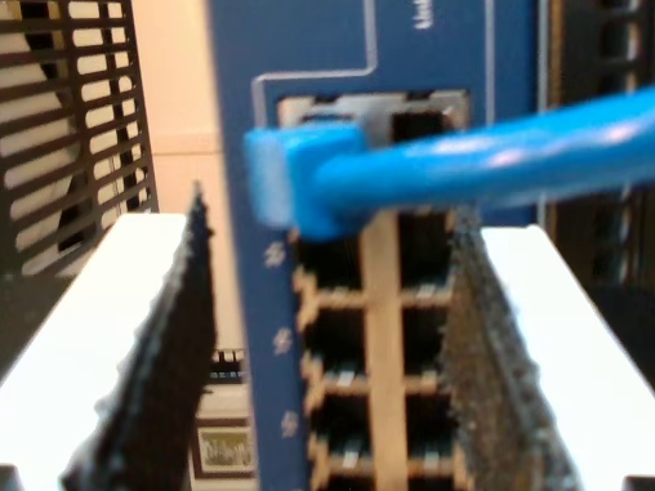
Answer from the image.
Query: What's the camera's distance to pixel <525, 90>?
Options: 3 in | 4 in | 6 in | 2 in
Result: 4 in
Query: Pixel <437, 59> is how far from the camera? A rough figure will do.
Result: 4 in
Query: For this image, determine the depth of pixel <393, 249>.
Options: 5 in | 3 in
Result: 5 in
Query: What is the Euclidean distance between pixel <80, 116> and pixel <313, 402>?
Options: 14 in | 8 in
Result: 14 in
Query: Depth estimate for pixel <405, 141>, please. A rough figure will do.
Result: 5 in
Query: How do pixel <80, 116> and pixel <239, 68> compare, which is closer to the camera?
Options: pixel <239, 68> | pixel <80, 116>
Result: pixel <239, 68>
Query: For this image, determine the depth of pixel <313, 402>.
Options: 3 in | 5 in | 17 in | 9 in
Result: 5 in
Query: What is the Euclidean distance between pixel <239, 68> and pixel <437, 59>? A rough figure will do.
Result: 1 in
